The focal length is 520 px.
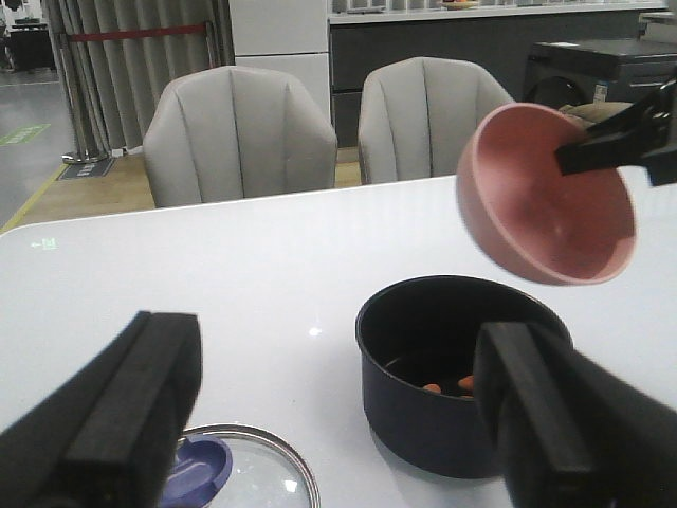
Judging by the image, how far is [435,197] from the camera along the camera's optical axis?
92.7 cm

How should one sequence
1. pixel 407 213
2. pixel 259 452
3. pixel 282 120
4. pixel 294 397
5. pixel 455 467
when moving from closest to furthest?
pixel 455 467
pixel 259 452
pixel 294 397
pixel 407 213
pixel 282 120

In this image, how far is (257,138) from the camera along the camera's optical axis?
1.399 metres

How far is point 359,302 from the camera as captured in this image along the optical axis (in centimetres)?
62.7

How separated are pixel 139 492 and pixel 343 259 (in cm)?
65.1

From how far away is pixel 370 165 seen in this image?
135.4 centimetres

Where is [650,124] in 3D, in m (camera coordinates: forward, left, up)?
(0.324, -0.192, 0.066)

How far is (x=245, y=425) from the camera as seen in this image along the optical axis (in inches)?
17.45

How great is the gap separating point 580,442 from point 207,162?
1.364m

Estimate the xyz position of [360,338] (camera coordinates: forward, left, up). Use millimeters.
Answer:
(416, -17, -86)

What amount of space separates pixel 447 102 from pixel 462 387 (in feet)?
3.689

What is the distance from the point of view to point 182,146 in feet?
4.307

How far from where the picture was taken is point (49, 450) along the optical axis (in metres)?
0.068

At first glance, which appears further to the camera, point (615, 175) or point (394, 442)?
point (394, 442)

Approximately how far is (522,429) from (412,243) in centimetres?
68.1

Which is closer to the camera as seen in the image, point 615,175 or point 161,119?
point 615,175

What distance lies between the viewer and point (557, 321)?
16.62 inches

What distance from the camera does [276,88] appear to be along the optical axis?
1.380 metres

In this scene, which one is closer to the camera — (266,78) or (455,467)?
(455,467)

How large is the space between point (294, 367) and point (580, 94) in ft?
6.488

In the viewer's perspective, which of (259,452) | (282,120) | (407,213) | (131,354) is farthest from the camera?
(282,120)

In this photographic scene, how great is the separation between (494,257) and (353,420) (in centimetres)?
21.7

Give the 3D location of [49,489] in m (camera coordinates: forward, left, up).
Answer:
(0.065, 0.036, -0.032)
